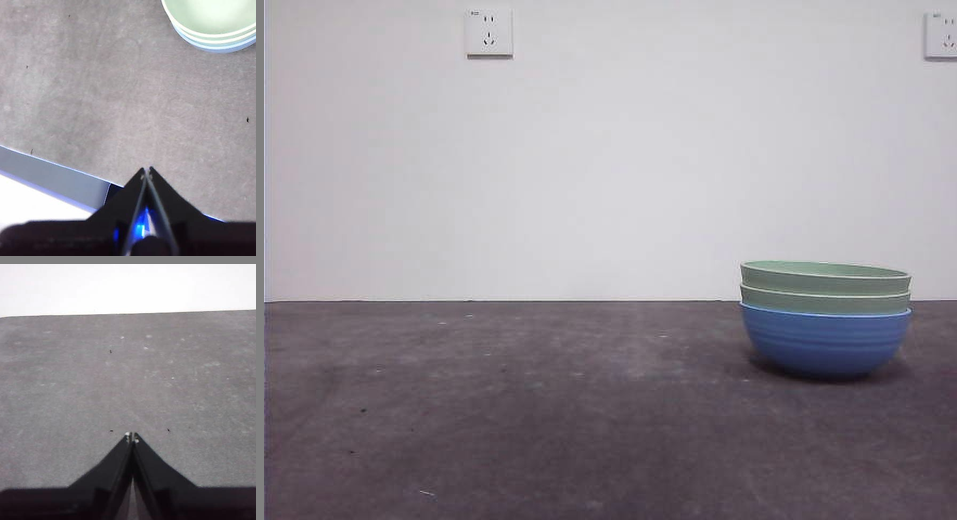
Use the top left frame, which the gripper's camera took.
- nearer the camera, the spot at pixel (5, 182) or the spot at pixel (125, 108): The spot at pixel (125, 108).
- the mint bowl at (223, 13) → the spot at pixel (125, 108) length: 0.188 m.
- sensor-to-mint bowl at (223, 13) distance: 0.319 m.
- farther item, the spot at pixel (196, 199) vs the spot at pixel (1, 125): The spot at pixel (1, 125).
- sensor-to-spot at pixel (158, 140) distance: 0.338 m.
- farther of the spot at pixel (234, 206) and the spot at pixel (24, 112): The spot at pixel (24, 112).
